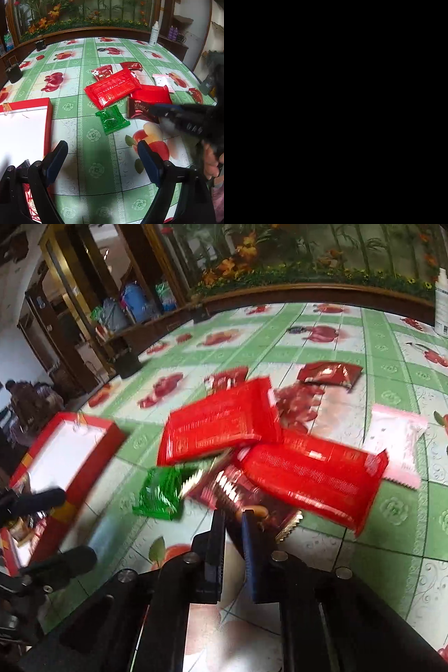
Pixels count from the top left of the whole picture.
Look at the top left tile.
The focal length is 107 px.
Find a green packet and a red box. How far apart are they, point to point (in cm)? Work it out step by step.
Green packet: pixel (112, 119), depth: about 17.7 cm
Red box: pixel (48, 117), depth: about 16.7 cm
Offset in the image plane: about 10.9 cm
Depth offset = 17.7 - 16.7 = 1.0 cm
Total distance = sqrt(offset in the image plane^2 + depth offset^2) = sqrt(10.9^2 + 1.0^2) = 10.9 cm
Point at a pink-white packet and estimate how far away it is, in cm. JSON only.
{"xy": [161, 82], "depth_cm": 24.7}
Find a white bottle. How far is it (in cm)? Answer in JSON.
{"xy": [154, 33], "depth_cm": 44.0}
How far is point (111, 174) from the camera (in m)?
0.14
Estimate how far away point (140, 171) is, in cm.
13.6
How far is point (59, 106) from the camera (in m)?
0.21
